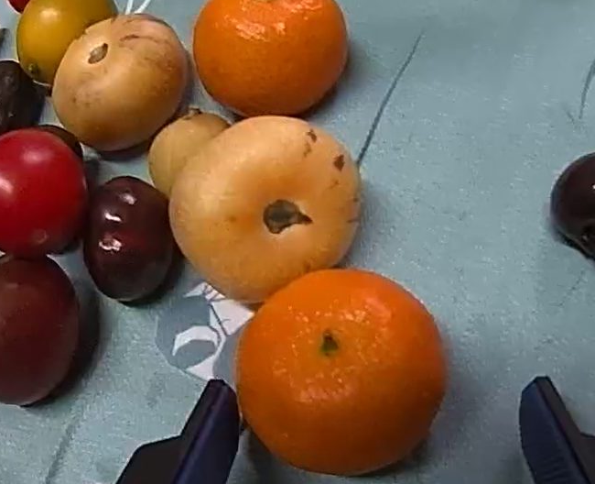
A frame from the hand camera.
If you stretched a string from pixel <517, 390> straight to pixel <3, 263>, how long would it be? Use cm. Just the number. 13.0
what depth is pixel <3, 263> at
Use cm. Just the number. 12.8
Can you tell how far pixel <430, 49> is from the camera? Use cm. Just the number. 16.8
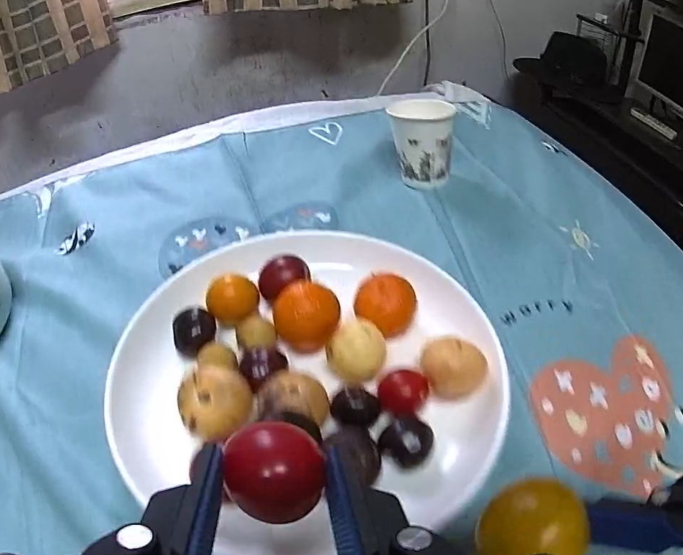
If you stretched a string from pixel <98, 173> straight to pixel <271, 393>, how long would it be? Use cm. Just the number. 40.5
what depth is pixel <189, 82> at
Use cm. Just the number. 90.7
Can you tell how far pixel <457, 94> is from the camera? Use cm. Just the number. 62.3
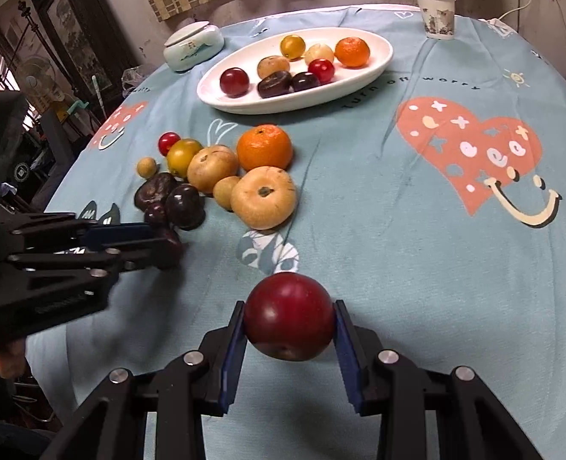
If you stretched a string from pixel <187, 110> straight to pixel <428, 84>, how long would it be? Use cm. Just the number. 31.1
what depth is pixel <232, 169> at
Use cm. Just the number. 21.2
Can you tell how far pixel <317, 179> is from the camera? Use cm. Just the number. 19.8
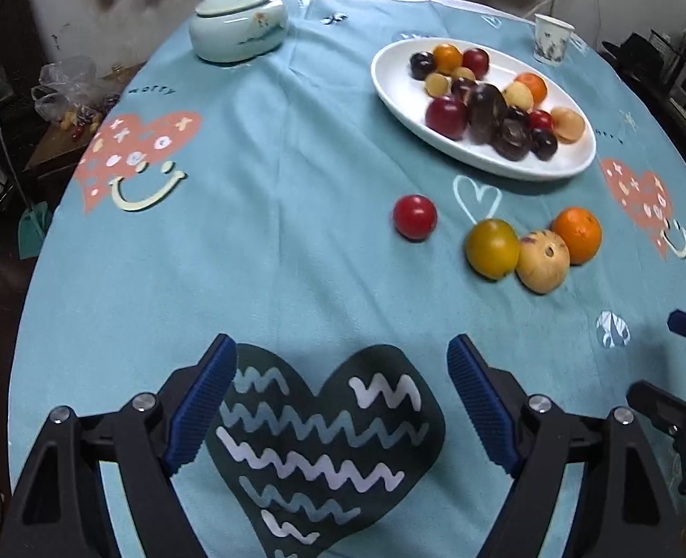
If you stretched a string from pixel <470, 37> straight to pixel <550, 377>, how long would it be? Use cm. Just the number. 49.5
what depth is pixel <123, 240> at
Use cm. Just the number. 21.1
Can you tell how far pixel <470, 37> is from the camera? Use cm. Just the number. 37.8
